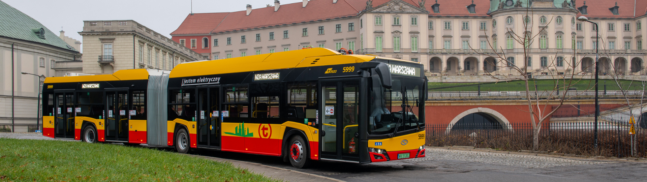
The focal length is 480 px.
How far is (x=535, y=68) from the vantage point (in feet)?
250

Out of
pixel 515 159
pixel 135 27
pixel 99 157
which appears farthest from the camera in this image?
pixel 135 27

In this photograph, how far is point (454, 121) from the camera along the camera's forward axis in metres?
37.8

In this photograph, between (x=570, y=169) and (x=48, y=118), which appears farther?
(x=48, y=118)

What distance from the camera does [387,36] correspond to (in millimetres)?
72875

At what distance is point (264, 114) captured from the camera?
12680 mm

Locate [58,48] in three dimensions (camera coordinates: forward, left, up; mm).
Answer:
(60281, 33336, 5326)

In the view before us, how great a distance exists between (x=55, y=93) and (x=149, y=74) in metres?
5.21

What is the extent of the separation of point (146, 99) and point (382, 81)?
1017 centimetres

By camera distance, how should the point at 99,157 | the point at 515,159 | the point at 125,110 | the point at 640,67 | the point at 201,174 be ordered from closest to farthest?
the point at 201,174 < the point at 99,157 < the point at 515,159 < the point at 125,110 < the point at 640,67

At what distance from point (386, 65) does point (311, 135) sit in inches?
104

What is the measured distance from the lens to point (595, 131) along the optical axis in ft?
54.1

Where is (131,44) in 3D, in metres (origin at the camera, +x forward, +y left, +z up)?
(47.38, 19.03, 4.55)

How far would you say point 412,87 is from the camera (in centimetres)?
1126

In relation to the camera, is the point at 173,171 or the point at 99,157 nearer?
the point at 173,171

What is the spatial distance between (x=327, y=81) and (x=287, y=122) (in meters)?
1.61

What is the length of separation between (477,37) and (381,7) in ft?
60.8

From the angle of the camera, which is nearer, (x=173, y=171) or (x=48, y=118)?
(x=173, y=171)

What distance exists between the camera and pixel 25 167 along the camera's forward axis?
8344mm

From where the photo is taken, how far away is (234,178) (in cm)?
845

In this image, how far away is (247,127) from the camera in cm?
1327

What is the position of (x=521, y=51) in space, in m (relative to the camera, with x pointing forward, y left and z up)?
(77.56, -32.14, 6.36)

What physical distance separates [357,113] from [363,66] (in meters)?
1.05
